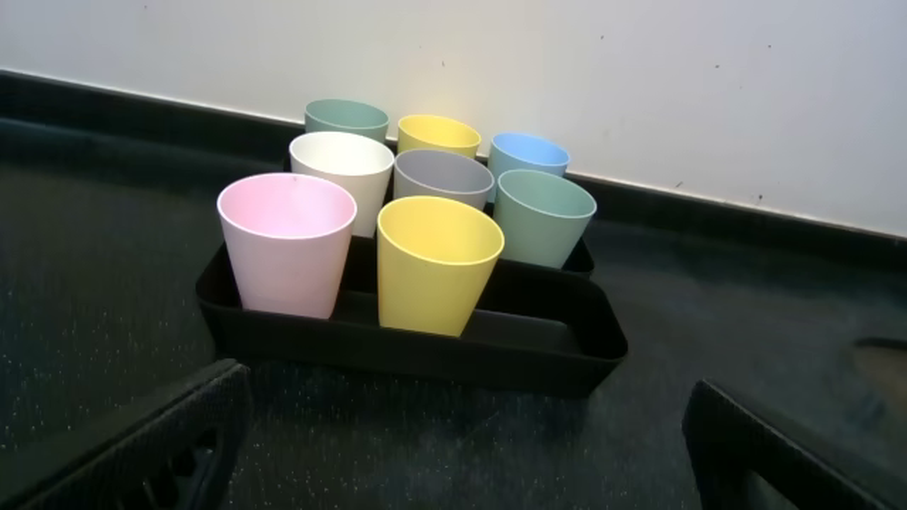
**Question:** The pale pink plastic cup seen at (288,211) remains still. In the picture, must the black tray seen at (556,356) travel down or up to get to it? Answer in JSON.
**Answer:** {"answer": "up"}

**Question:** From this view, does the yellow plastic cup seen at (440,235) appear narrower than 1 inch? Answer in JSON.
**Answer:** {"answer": false}

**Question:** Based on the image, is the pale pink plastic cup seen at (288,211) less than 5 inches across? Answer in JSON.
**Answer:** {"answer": true}

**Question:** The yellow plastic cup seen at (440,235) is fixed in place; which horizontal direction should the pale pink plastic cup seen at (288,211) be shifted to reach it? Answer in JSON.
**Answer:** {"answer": "right"}

